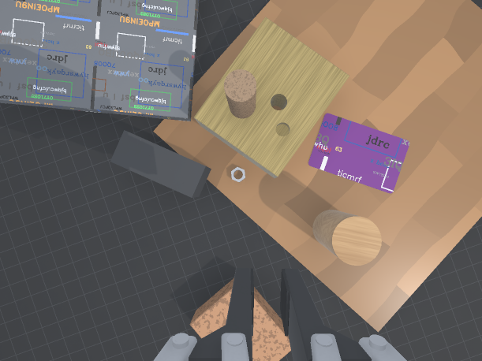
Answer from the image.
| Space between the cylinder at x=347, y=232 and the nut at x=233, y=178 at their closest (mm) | 78 |
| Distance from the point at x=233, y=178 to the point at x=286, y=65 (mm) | 110 |
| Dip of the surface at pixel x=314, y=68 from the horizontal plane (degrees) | 0 |
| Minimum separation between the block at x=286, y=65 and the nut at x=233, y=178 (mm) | 10 |
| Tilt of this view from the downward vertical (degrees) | 3 |
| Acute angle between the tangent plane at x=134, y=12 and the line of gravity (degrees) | 81 |
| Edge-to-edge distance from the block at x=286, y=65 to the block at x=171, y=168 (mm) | 28 |
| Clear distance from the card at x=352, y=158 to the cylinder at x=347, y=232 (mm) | 32 |
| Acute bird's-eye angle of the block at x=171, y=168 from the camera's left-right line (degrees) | 24 |
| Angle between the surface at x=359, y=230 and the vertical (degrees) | 90 |
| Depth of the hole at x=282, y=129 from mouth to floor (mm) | 6 |
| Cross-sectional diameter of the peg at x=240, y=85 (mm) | 22 |
